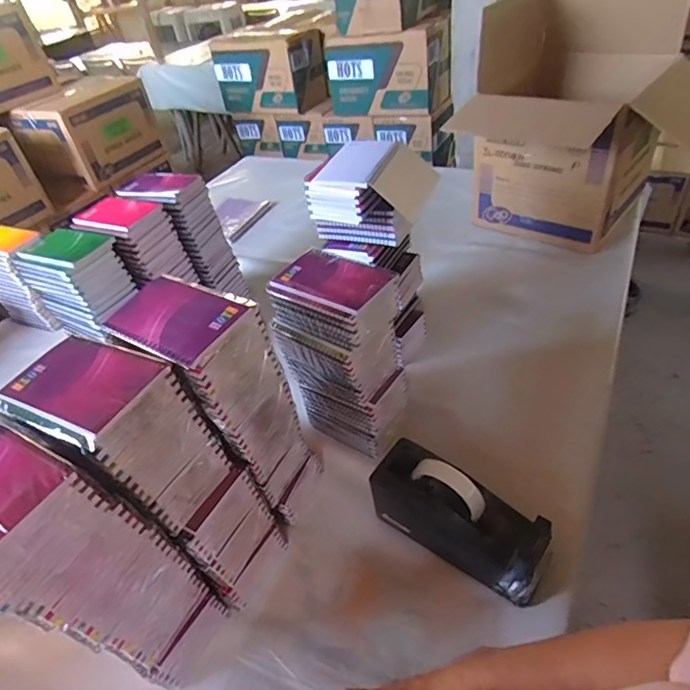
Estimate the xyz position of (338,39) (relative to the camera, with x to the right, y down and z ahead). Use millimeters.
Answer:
(-25, -1132, 1778)

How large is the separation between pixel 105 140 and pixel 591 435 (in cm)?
177.3

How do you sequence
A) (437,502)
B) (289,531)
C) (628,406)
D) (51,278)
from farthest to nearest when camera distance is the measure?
(628,406)
(51,278)
(289,531)
(437,502)

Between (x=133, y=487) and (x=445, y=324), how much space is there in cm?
63.2

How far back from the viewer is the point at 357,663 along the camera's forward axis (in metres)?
0.513

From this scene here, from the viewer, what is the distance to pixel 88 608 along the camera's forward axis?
37.9cm

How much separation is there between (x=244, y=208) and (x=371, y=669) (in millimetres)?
1189

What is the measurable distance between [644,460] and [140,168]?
201.6 cm

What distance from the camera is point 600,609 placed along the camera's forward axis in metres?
1.196

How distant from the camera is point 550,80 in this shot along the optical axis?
1.085 m

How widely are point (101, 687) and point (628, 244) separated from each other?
107.4 centimetres

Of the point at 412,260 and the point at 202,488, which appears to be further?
the point at 412,260

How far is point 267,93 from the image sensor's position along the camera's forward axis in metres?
2.017

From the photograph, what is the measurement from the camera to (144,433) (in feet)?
1.326

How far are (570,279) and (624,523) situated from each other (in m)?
0.803

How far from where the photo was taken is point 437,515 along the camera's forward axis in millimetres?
540

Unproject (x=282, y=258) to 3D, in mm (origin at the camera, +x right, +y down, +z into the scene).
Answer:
(-144, -200, 1111)

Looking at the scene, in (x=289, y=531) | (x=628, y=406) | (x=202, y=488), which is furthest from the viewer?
(x=628, y=406)

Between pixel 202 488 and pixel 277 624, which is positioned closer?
pixel 202 488

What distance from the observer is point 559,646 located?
40.8 centimetres

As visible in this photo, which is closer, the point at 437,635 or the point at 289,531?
the point at 437,635

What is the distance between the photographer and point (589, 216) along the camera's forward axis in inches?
37.04

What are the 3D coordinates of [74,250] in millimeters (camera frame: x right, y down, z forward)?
(-387, -135, 686)
